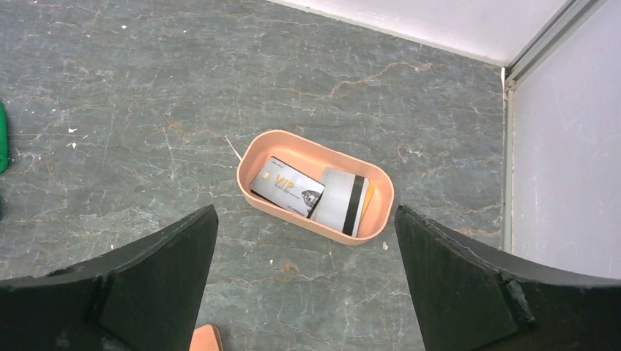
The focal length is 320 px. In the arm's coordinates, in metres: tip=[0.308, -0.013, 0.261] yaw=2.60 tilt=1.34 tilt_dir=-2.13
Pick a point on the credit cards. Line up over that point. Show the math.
Credit cards: at (287, 186)
Where the gripper would land: (287, 283)
Gap right in the image ≈ -0.005 m
Gap up in the image ≈ 0.121 m
Image right, in the arm's axes = (cos(yaw), sin(yaw)) = (cos(2.60), sin(2.60)) = (-0.857, 0.516)
Image up, in the arm's axes = (-sin(yaw), cos(yaw)) = (-0.516, -0.857)
Move = gap right * image right + gap up * image up = -0.005 * (-0.857, 0.516) + 0.121 * (-0.516, -0.857) = (-0.058, -0.106) m
New position = tip + move = (0.308, -0.013) + (-0.058, -0.106) = (0.250, -0.119) m
Distance to move = sqrt((-0.058)^2 + (-0.106)^2) = 0.121 m
Already lined up (within 0.02 m)? 0.121 >= 0.02, so no
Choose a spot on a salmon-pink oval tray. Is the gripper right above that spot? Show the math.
Salmon-pink oval tray: at (253, 157)
Where the gripper would land: (287, 283)
Gap right in the image ≈ -0.050 m
Gap up in the image ≈ 0.152 m
Image right, in the arm's axes = (cos(yaw), sin(yaw)) = (cos(2.60), sin(2.60)) = (-0.857, 0.516)
Image up, in the arm's axes = (-sin(yaw), cos(yaw)) = (-0.516, -0.857)
Move = gap right * image right + gap up * image up = -0.050 * (-0.857, 0.516) + 0.152 * (-0.516, -0.857) = (-0.036, -0.156) m
New position = tip + move = (0.308, -0.013) + (-0.036, -0.156) = (0.272, -0.169) m
Distance to move = sqrt((-0.036)^2 + (-0.156)^2) = 0.160 m
Lined up (within 0.02 m)? 0.160 >= 0.02, so no
